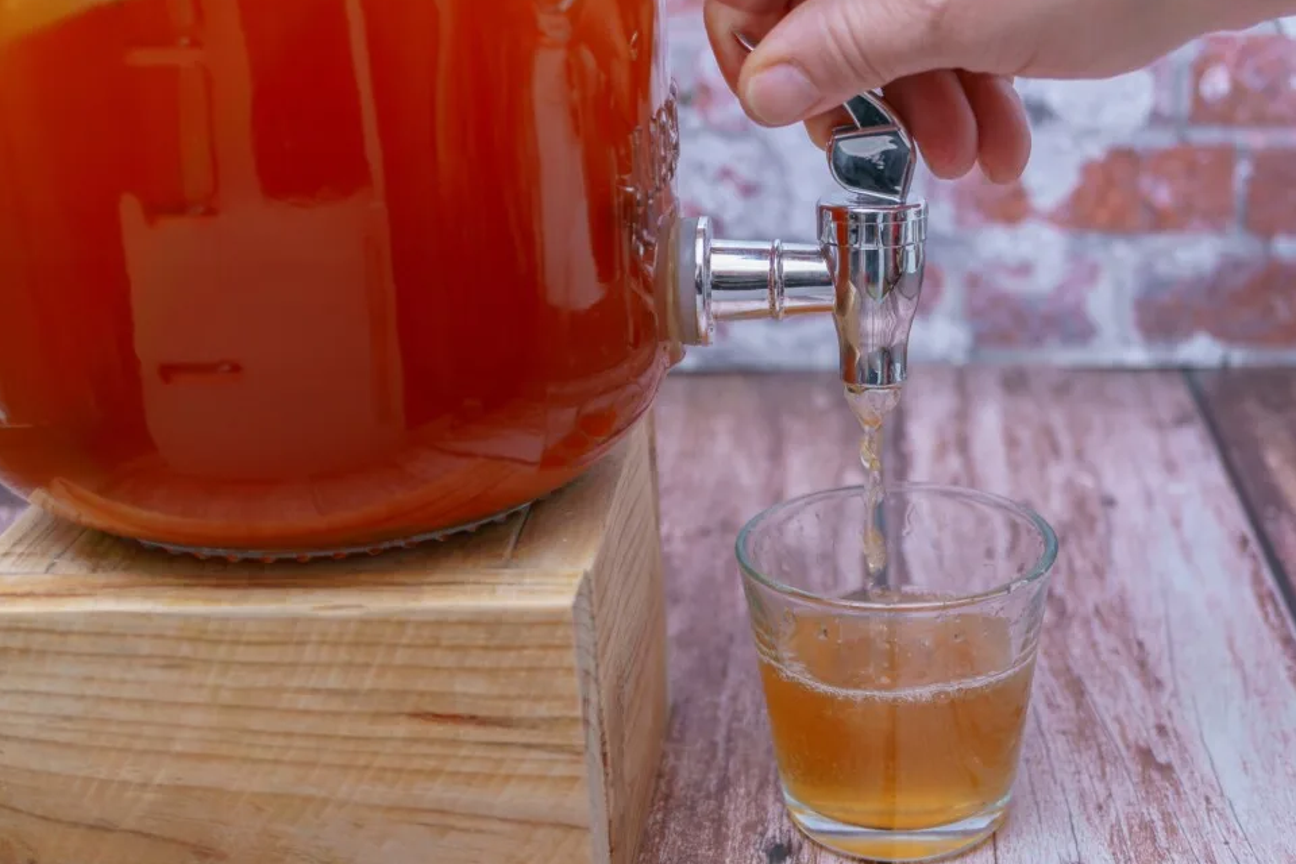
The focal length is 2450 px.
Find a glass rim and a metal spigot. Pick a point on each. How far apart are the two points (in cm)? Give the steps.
Glass rim: at (911, 605), depth ≈ 54.7 cm
Metal spigot: at (830, 266), depth ≈ 56.8 cm
Difference across the image ≈ 7.9 cm
Depth difference = 56.8 - 54.7 = 2.1 cm
Total distance = sqrt(difference across the image^2 + depth difference^2) = sqrt(7.9^2 + 2.1^2) = 8.2 cm
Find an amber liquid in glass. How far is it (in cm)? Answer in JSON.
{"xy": [895, 717], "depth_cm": 56.2}
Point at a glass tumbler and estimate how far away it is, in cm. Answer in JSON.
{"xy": [897, 660], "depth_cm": 56.6}
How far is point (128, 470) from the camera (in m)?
0.507
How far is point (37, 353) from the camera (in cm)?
49.9
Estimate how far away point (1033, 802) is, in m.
0.609
